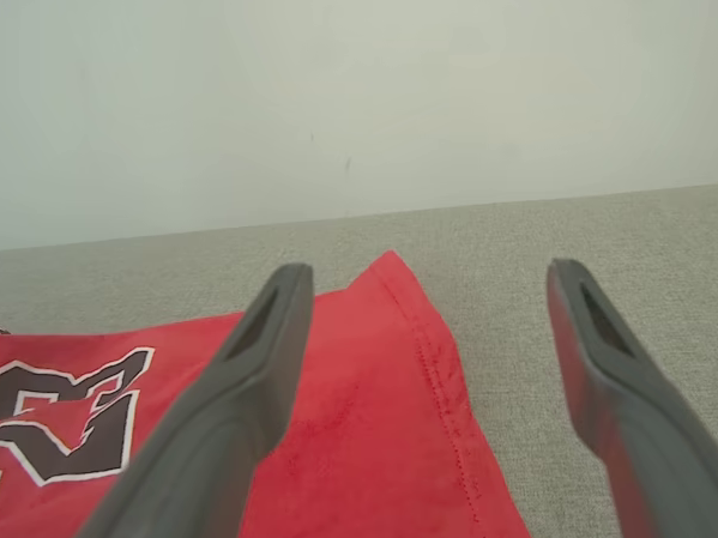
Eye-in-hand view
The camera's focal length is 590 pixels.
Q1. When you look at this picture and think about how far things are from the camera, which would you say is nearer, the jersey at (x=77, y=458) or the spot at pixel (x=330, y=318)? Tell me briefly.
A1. Closer: the jersey at (x=77, y=458)

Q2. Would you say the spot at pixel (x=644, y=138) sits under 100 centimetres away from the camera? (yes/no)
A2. Yes

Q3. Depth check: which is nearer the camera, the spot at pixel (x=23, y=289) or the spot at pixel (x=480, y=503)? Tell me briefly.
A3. That's the spot at pixel (x=480, y=503).

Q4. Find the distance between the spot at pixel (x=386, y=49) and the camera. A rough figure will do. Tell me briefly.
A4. Roughly 60 centimetres from the viewpoint.

